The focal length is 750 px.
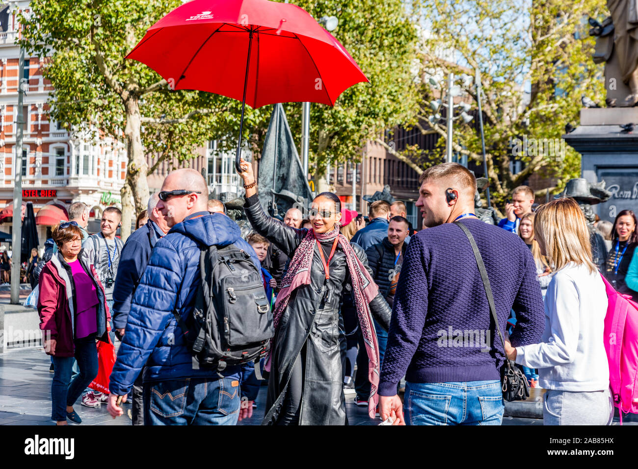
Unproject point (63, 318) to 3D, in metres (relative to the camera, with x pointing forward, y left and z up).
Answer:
(6.37, 2.16, -0.71)

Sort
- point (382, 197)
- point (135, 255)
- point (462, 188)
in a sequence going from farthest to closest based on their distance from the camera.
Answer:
point (382, 197) > point (135, 255) > point (462, 188)

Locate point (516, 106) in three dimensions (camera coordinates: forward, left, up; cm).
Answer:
(3341, -875, 569)

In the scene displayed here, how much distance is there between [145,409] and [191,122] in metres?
25.6

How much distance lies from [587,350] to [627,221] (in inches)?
182

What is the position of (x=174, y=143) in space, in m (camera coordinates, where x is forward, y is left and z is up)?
(31.09, 5.98, 3.77)

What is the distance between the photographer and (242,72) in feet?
19.1

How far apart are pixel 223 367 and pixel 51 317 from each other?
3.32 metres

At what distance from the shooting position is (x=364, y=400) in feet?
24.7

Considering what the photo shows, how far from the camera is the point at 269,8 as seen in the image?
4.82 meters

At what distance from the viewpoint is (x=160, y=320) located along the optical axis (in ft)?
11.5

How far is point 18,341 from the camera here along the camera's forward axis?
37.2 ft

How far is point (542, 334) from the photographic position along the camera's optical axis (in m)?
3.57

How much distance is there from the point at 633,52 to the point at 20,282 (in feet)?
80.2

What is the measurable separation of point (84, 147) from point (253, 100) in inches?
1795

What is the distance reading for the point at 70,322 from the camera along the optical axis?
251 inches

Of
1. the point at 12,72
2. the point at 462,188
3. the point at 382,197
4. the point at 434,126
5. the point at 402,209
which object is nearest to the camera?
the point at 462,188

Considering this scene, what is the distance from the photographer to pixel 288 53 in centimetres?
570

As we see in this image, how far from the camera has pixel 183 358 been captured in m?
3.57

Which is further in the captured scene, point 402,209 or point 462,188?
point 402,209

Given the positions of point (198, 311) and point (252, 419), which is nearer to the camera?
point (198, 311)

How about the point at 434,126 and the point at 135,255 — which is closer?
the point at 135,255
